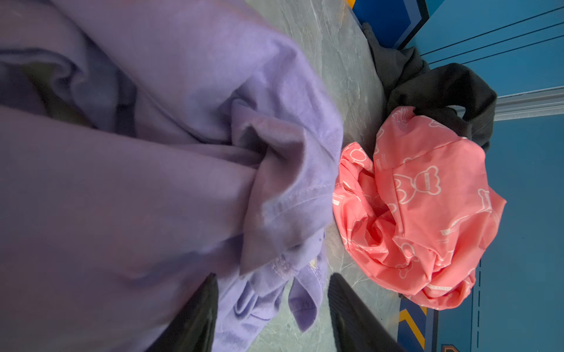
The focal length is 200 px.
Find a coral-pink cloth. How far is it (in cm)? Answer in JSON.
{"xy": [418, 208], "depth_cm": 24.2}
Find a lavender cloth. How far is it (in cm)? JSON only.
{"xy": [126, 215], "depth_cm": 7.6}
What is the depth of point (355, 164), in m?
0.304
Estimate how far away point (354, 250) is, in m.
0.293
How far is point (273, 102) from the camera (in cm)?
11.6
